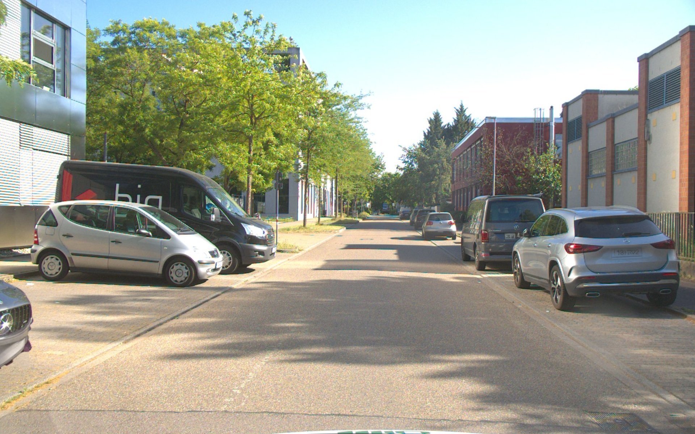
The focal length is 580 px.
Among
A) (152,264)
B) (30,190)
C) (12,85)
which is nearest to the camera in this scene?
(12,85)

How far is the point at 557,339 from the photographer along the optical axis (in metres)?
7.33

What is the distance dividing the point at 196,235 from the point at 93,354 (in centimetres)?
599

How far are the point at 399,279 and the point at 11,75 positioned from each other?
28.2ft

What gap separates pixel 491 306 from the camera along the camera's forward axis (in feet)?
31.6

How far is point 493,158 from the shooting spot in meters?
48.5

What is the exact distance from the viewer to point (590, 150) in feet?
79.8

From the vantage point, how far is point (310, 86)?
880 inches

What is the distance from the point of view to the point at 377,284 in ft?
39.6

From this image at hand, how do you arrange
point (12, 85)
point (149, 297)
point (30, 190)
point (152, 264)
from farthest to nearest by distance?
point (30, 190) > point (152, 264) > point (149, 297) > point (12, 85)

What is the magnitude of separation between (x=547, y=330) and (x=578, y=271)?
1.41 m

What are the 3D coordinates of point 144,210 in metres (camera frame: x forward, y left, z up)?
(11.97, 4.26, 0.06)

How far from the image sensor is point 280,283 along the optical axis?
12253 mm

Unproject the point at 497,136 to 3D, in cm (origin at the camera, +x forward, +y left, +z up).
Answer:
(4849, -1194, 608)

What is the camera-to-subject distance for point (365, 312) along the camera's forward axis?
8.81 m

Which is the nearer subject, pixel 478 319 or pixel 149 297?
pixel 478 319

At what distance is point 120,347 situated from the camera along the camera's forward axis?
264 inches

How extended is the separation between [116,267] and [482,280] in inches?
308

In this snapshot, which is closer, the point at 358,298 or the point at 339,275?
the point at 358,298

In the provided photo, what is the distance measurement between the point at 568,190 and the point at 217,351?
22991mm

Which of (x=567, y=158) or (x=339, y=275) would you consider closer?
(x=339, y=275)

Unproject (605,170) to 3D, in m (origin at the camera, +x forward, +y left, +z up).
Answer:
(22.69, -9.80, 1.59)

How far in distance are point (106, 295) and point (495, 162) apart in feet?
138
